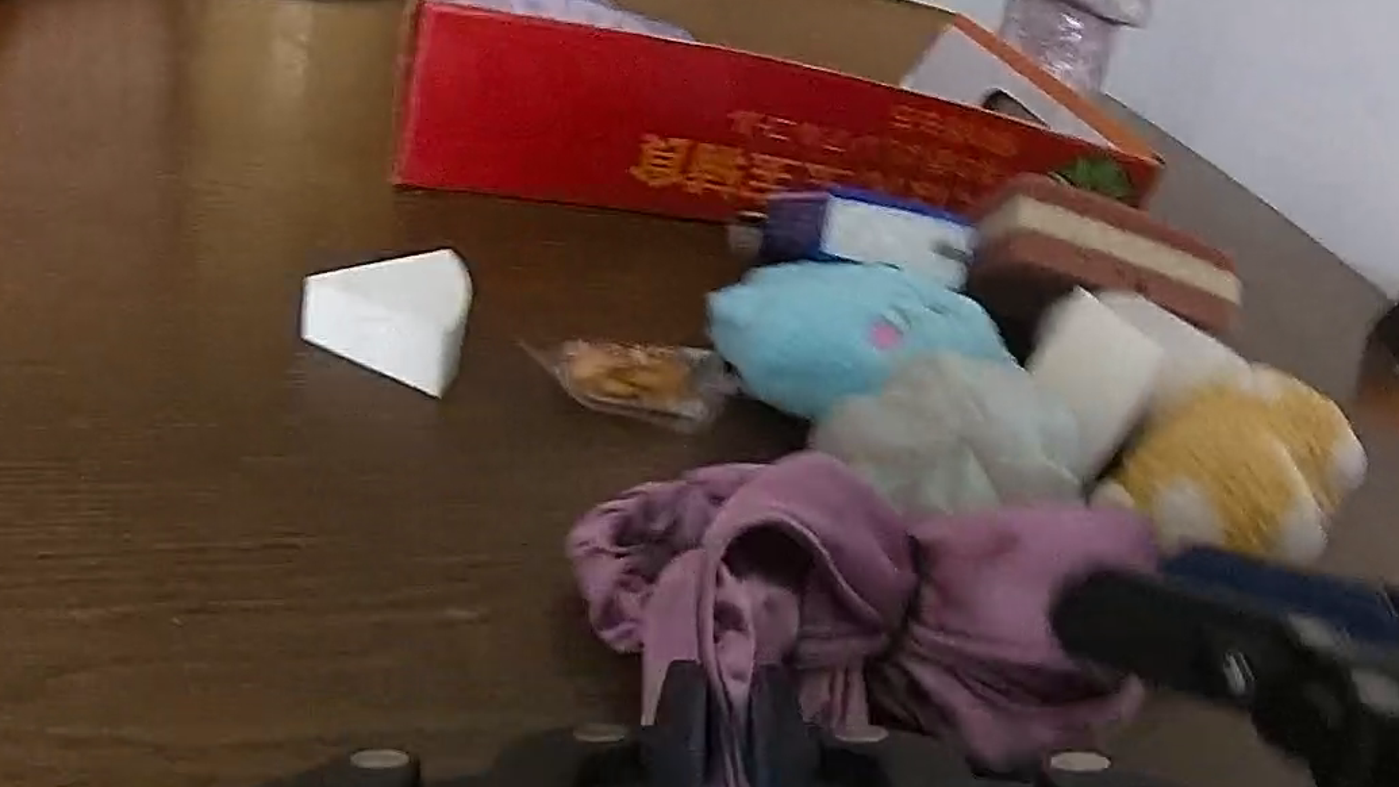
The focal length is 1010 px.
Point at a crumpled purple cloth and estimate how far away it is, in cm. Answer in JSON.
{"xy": [831, 602], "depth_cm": 16.1}
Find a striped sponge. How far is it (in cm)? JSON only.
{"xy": [1117, 250], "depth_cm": 33.8}
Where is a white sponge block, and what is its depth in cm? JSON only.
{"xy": [1098, 360], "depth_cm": 26.1}
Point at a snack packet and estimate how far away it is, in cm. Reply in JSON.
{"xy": [631, 375], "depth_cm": 27.1}
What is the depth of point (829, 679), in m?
0.16
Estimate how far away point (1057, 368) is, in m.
0.26
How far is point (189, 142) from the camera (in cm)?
33.2
